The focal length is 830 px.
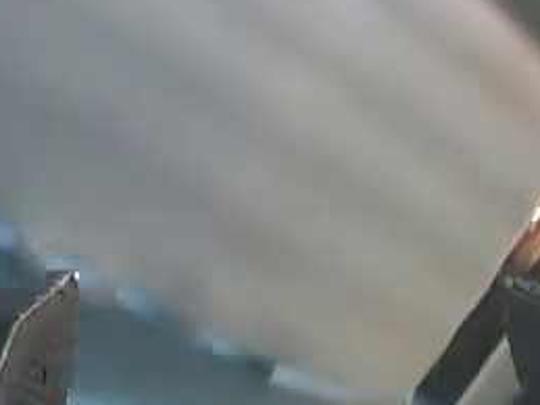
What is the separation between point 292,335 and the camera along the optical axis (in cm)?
88.3

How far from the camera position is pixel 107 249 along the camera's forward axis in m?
0.73

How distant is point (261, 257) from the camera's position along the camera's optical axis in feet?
2.70

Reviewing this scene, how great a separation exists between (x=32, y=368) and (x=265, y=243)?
2.409ft

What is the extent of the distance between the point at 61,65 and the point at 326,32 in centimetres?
24.3

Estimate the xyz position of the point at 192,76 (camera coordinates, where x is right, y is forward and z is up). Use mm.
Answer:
(-67, 702, 108)

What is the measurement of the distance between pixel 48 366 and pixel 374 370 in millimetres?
908

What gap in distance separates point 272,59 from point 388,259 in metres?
0.29

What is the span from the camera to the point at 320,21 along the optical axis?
737 millimetres

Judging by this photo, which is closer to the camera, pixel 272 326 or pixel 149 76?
pixel 149 76

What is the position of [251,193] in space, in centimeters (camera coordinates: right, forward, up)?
(-1.9, 78.5, 0.8)

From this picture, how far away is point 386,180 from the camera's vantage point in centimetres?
85.7

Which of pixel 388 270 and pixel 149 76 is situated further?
pixel 388 270

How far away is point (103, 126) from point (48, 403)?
61.0 cm

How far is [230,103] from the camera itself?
0.73 m

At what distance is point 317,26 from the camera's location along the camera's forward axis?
0.74m

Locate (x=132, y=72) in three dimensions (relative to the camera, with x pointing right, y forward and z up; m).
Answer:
(-0.115, 0.675, 0.108)

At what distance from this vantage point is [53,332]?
0.09 meters

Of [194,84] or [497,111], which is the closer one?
[194,84]

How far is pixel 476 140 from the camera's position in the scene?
0.89 meters

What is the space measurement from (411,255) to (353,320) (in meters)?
0.10
